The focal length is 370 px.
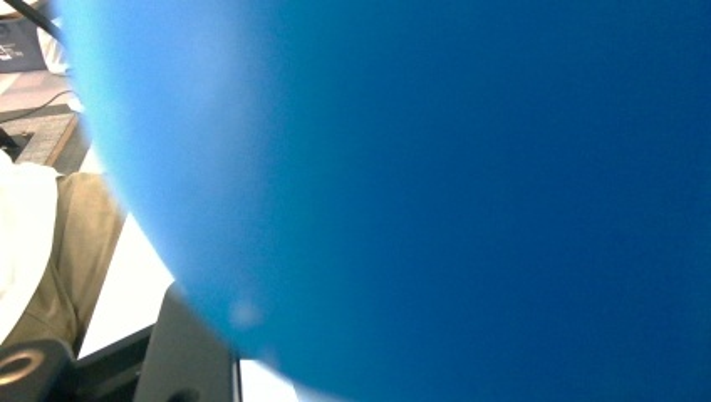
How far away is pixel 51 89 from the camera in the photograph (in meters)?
1.481

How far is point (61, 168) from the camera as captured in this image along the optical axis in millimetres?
1151

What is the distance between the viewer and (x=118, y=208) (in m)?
0.346

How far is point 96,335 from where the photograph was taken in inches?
6.45

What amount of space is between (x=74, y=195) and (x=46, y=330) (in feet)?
0.407

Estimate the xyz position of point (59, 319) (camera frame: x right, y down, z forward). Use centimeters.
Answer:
(-24.0, 9.7, 29.4)

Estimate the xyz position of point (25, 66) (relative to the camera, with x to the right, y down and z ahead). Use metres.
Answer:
(-1.449, -0.592, 1.597)

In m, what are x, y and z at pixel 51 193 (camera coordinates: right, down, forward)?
(-0.271, -0.006, 0.322)

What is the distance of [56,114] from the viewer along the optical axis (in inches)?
53.36

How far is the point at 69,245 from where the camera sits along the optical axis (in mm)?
319

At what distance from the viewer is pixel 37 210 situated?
30.7cm

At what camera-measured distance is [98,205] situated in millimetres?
342

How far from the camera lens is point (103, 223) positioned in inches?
13.25
